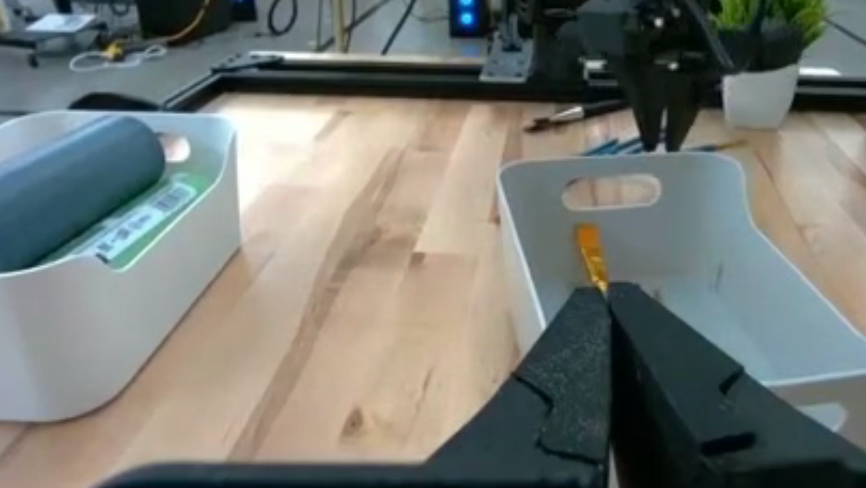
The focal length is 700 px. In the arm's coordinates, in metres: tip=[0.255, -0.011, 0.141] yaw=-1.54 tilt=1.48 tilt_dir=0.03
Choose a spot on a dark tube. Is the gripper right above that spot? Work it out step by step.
Dark tube: at (50, 187)
Spot straight below the gripper: below the picture
Gap right in the picture ≈ -0.257 m
Gap up in the picture ≈ 0.224 m
Picture right, in the arm's axes = (cos(yaw), sin(yaw)) = (cos(-1.54), sin(-1.54)) = (0.031, -1.000)
Picture up, in the arm's axes = (-sin(yaw), cos(yaw)) = (1.000, 0.031)
Move = gap right × picture right + gap up × picture up = -0.257 × (0.031, -1.000) + 0.224 × (1.000, 0.031) = (0.216, 0.264) m
New position = tip + move = (0.255, -0.011) + (0.216, 0.264) = (0.471, 0.253) m
Distance to move = √(0.216² + 0.264²) = 0.341 m
Lined up (within 0.02 m)? 0.341 ≥ 0.02, so no
